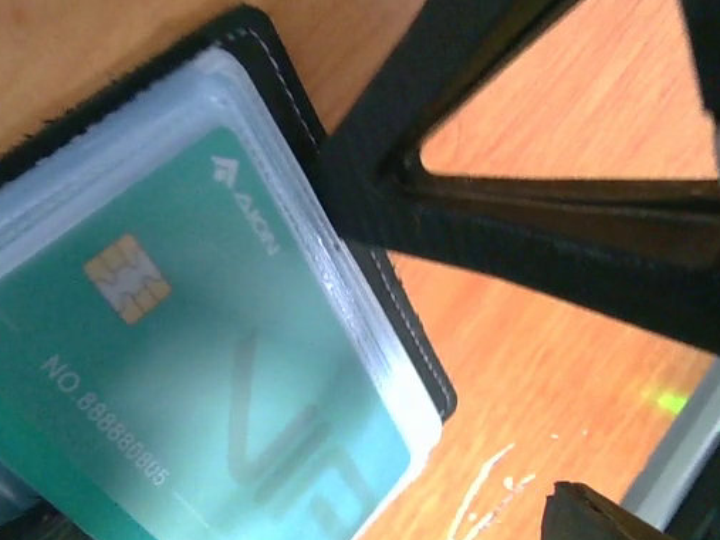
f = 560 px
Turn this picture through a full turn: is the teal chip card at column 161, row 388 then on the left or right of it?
left

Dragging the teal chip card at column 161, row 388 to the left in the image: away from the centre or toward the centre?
away from the centre

